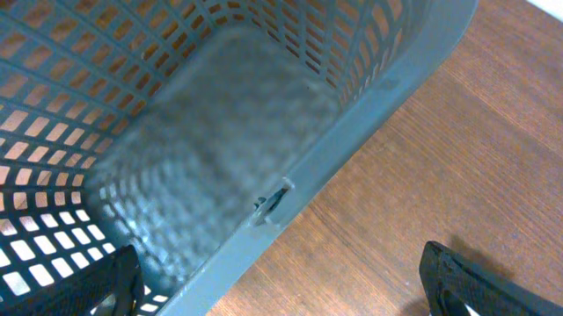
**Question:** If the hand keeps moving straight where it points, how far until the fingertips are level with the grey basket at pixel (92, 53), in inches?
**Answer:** 9.2

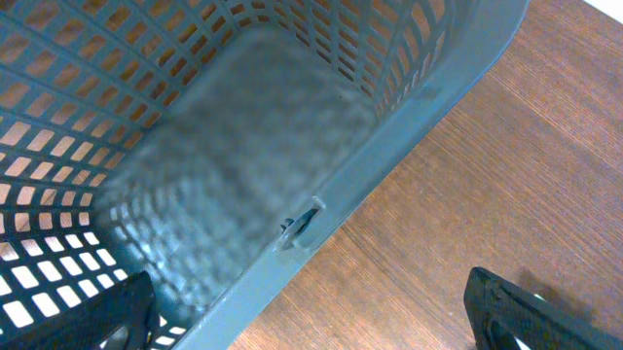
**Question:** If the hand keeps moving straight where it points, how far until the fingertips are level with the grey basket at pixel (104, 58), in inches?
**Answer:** 9.3

